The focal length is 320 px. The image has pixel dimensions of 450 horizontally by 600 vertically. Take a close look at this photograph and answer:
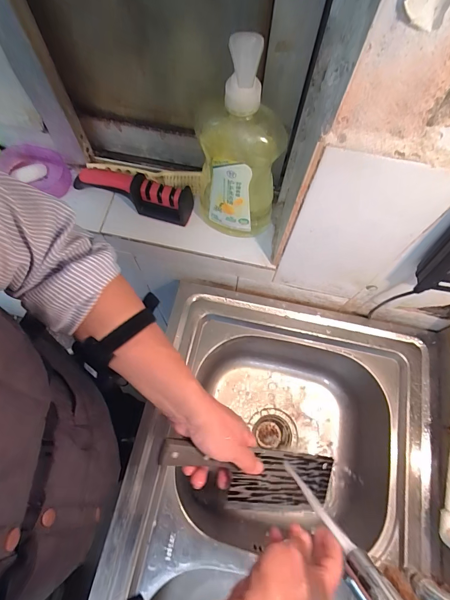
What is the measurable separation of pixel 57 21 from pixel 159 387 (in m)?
0.464

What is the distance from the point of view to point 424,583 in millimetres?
311

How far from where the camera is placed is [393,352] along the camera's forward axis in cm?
57.8

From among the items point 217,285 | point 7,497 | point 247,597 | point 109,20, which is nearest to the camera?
point 7,497

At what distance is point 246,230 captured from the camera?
50.7 centimetres

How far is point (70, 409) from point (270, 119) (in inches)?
15.75

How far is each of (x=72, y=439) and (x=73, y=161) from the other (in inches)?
17.82

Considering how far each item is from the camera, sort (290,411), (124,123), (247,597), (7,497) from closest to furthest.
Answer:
(7,497) → (247,597) → (124,123) → (290,411)

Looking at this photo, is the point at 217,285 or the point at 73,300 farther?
the point at 217,285

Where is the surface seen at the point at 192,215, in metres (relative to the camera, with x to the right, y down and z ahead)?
(-0.055, -0.144, 0.545)

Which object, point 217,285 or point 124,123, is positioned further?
point 217,285

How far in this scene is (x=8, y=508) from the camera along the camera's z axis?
0.223 meters

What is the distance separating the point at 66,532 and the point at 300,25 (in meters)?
0.564

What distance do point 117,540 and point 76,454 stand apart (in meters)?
0.237

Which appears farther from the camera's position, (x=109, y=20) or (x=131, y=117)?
(x=131, y=117)

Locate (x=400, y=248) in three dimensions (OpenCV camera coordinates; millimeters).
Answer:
(219, -64, 404)

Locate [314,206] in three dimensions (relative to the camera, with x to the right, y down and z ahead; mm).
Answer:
(103, -108, 372)

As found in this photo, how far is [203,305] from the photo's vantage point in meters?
0.619

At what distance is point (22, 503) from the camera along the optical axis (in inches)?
9.40

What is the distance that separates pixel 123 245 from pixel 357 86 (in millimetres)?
419

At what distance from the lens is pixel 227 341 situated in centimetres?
60.9

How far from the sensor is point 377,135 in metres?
0.282

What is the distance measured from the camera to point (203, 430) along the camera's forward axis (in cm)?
36.1
